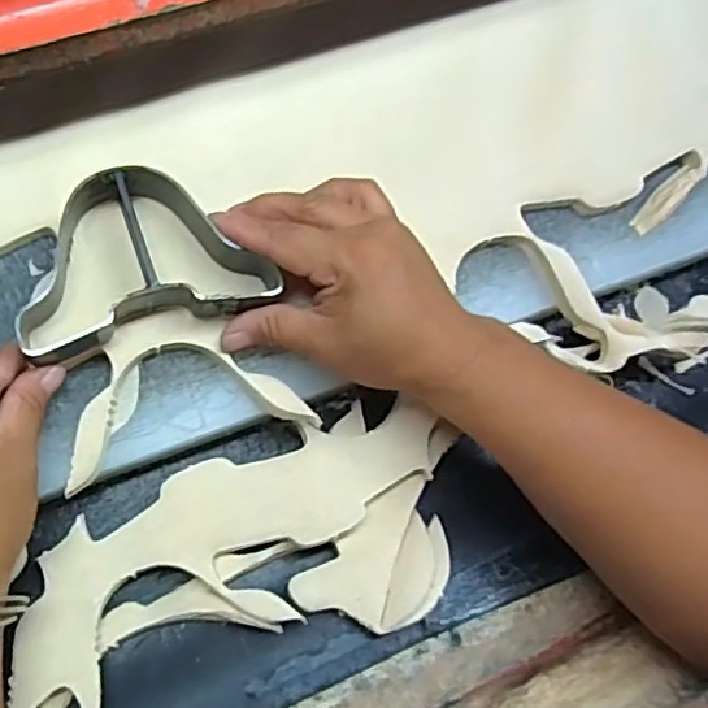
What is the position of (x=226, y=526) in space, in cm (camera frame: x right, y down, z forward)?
(-7.2, 9.3, 37.9)

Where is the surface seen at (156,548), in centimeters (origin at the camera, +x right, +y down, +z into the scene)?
(-10.7, 10.3, 36.7)

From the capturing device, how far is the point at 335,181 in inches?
15.80

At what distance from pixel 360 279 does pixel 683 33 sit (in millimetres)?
317

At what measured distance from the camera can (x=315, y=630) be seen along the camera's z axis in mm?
385

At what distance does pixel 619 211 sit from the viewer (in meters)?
0.483

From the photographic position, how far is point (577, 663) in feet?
1.301

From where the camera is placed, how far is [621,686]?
0.388 meters

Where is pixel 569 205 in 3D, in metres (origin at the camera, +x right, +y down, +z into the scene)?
(0.123, -0.089, 0.475)

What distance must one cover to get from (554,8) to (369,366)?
0.283 m

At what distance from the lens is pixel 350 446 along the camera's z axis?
410 mm

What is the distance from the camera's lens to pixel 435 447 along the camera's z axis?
1.404ft

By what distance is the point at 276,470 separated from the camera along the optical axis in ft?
1.289

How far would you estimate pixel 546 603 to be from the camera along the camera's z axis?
1.408 feet
